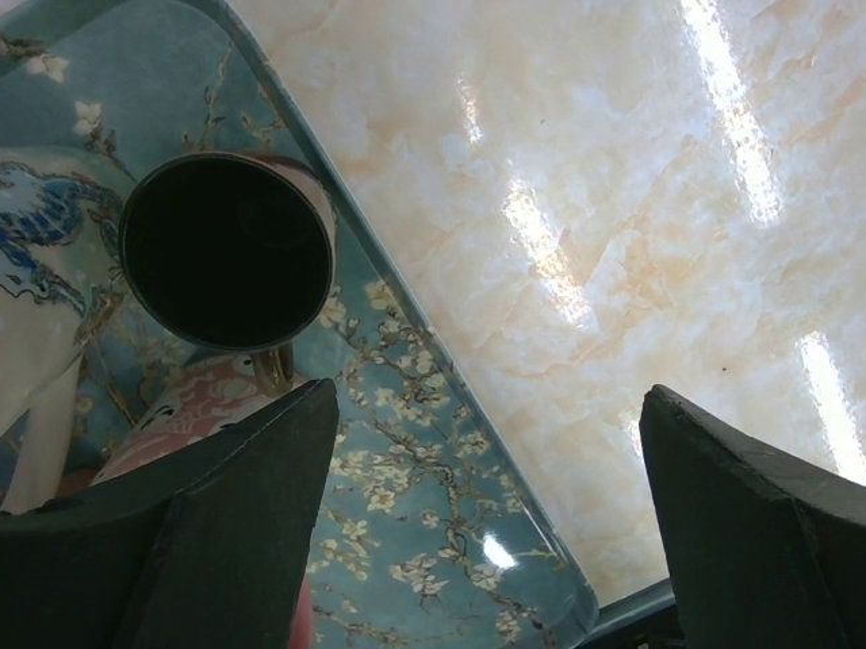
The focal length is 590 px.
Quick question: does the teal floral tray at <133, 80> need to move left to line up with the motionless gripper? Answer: No
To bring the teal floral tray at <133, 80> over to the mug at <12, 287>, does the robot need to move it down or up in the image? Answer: Down
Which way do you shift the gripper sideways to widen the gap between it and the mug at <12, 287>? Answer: Right
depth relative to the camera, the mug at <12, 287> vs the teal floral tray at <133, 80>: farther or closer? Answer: Closer
